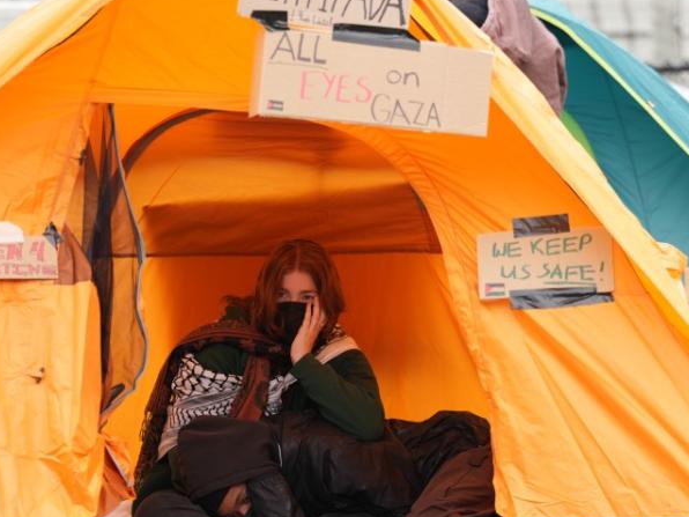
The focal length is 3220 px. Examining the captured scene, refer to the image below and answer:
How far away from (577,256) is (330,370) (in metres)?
1.42

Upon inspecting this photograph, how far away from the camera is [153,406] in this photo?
9903 mm

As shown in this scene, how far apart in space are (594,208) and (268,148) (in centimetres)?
360

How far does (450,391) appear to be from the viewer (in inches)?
438

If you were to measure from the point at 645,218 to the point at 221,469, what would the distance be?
11.1 ft

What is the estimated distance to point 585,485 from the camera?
789 cm

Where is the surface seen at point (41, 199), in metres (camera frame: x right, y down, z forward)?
(-0.77, -0.15, 8.19)

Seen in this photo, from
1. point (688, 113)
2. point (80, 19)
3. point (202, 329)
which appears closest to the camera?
point (80, 19)

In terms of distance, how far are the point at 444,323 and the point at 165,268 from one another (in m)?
1.03

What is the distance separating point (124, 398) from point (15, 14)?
9.77m

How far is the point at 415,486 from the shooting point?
9358 mm

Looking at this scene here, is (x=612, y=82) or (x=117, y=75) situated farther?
(x=612, y=82)

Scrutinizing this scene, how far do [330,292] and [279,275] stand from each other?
0.17 meters

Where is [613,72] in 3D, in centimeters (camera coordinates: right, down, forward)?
(96, -66, 1150)

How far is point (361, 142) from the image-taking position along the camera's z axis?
10.7 m

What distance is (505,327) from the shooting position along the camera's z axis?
809 cm

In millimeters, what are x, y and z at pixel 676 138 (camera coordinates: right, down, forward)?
(1182, -428, 11473)

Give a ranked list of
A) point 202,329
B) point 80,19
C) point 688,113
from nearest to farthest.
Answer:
point 80,19 < point 202,329 < point 688,113

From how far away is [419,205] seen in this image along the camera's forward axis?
11.0 metres

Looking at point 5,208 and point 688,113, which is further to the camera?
point 688,113

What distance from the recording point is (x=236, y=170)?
11.1 meters

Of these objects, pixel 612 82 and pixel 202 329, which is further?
pixel 612 82

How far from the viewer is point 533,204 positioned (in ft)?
26.6
